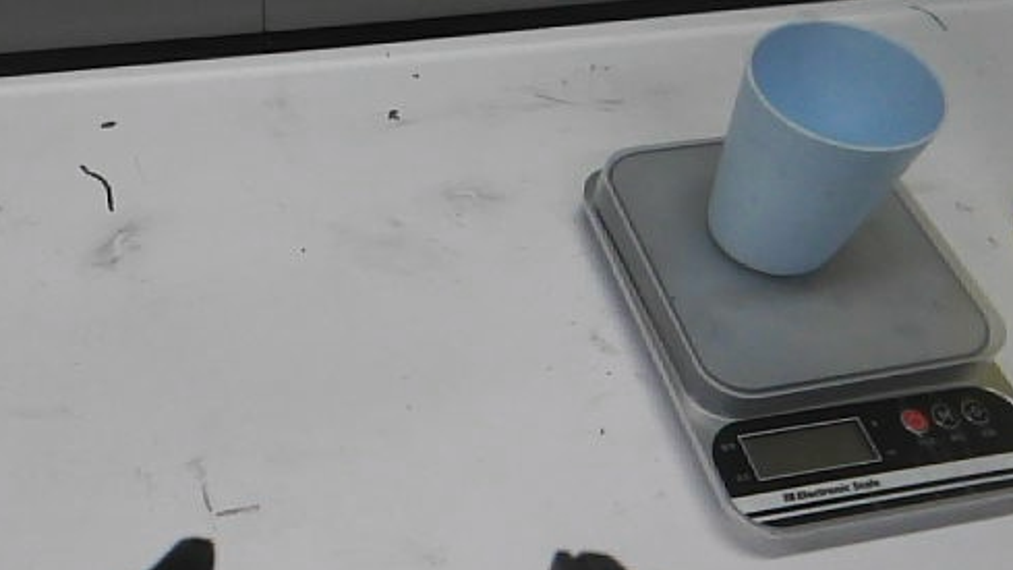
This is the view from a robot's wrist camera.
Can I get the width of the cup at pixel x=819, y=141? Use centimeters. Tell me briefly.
The width of the cup at pixel x=819, y=141 is 6.4 centimeters.
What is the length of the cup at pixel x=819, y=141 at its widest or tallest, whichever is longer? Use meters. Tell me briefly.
The real-world length of the cup at pixel x=819, y=141 comes to approximately 0.099 meters.
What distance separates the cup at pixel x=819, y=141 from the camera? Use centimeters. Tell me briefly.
Measured from the camera, the cup at pixel x=819, y=141 is 36.8 centimeters away.
